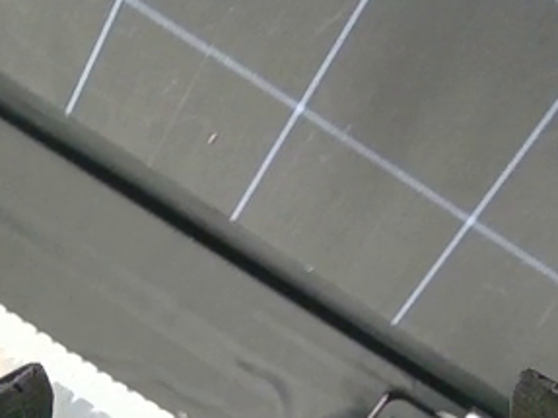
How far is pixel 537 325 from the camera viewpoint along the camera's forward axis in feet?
1.291

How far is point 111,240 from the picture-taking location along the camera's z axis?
435mm

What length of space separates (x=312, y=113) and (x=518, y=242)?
0.406 ft

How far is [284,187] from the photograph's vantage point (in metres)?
0.408

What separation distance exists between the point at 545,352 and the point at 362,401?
4.06 inches

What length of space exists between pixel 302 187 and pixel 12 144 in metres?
0.167

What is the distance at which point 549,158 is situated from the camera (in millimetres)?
373

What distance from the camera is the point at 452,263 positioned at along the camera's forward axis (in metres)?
0.396

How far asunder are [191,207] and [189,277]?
0.129 ft

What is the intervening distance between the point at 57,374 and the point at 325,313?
0.174 meters

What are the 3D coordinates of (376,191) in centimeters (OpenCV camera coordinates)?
(5.0, -0.8, 39.7)

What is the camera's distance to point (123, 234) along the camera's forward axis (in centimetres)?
43.2

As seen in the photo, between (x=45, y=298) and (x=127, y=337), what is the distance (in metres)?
0.055

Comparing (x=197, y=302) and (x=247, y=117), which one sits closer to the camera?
(x=247, y=117)

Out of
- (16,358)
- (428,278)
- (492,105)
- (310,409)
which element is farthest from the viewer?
(16,358)

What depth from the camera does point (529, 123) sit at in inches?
14.63

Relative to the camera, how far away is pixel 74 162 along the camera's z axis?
1.431 feet

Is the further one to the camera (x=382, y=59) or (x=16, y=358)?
(x=16, y=358)

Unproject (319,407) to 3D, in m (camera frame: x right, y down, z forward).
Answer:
(0.024, 0.114, 0.429)

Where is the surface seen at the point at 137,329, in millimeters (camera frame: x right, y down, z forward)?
(-83, 71, 444)

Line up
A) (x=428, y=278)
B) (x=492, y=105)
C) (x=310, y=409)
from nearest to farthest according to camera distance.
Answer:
1. (x=492, y=105)
2. (x=428, y=278)
3. (x=310, y=409)

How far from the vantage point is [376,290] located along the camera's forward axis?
1.343 ft
